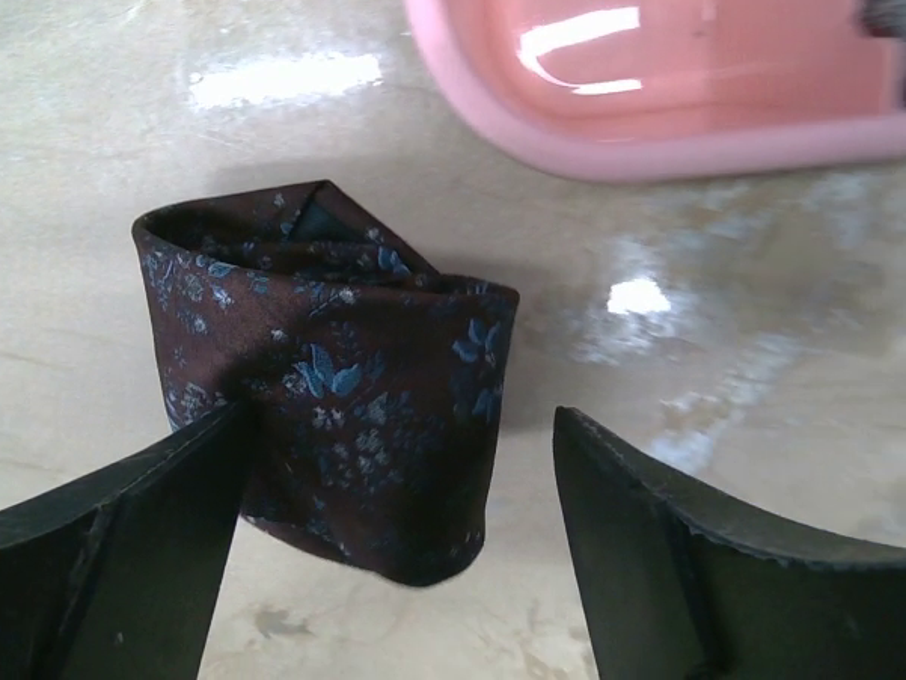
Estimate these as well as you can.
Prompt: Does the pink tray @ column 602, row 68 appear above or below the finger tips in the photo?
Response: Above

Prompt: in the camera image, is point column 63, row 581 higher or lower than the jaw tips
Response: Lower

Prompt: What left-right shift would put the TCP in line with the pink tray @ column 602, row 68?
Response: Right 5.2 cm

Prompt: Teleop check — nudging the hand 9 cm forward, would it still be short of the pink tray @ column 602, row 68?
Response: No

